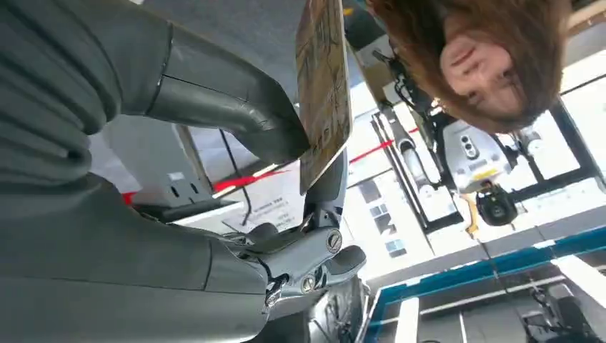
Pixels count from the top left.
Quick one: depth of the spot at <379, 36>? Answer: 2.82 meters
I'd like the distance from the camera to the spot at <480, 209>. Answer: 1.70 meters
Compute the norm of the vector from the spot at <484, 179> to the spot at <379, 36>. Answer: 1.80 meters
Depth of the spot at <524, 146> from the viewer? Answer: 1.53 meters
